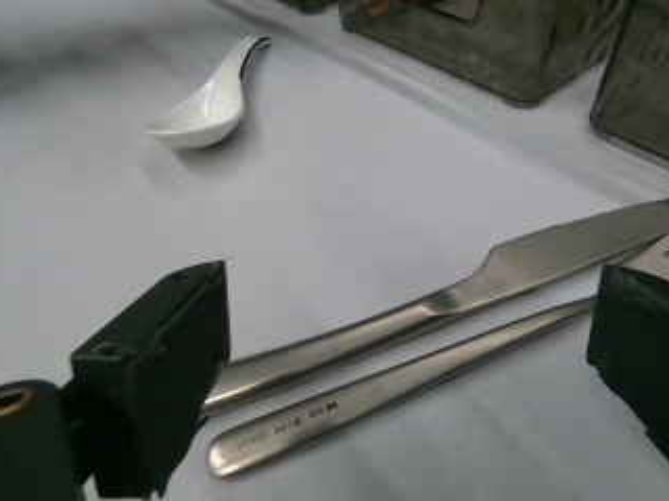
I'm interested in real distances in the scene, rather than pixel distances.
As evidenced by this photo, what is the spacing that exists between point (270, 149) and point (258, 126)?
0.023m

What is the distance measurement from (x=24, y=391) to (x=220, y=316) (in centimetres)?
3.5

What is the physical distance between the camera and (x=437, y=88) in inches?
9.28

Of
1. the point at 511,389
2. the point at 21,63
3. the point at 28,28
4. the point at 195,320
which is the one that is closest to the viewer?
the point at 195,320

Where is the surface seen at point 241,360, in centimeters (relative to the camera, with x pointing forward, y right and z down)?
(14.6, -2.9, 3.5)

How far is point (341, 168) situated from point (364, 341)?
9.0 centimetres

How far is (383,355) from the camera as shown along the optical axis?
141mm

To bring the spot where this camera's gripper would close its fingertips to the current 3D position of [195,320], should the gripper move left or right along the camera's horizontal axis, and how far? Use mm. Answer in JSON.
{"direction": "left", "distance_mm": 40}

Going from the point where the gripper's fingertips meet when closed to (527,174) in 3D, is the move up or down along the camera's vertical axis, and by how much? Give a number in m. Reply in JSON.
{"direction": "up", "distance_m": 0.038}

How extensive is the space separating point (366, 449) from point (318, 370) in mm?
28

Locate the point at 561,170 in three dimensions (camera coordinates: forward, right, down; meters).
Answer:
(0.183, 0.094, -0.034)

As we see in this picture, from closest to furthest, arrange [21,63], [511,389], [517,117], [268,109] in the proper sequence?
[511,389], [517,117], [268,109], [21,63]

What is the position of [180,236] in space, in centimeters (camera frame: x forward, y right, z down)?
(18.9, -6.2, -0.6)

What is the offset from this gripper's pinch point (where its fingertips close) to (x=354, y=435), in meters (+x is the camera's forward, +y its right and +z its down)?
(0.014, -0.010, 0.045)

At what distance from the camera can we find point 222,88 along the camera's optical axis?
0.242 meters

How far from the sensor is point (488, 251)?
161 millimetres

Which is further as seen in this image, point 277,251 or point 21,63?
point 21,63

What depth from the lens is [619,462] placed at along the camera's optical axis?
4.35 inches

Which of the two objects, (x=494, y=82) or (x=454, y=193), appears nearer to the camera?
(x=454, y=193)

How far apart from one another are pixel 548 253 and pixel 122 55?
30.0 centimetres

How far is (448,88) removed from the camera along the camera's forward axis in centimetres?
23.4

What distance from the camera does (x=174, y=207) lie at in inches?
7.96

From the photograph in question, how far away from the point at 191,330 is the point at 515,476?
89 mm

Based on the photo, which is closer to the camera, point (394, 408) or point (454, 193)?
point (394, 408)

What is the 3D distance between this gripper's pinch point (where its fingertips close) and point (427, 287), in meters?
0.047

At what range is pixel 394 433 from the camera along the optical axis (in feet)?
0.408

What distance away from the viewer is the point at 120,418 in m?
0.065
